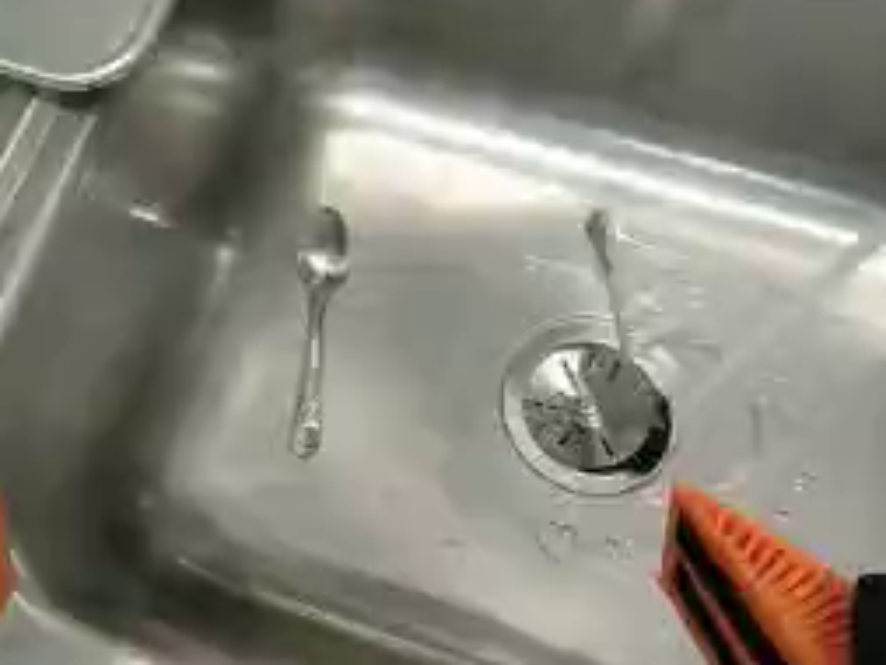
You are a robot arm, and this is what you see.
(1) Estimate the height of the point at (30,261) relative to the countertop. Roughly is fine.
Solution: 0 in.
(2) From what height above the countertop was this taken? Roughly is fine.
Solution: 12 in.
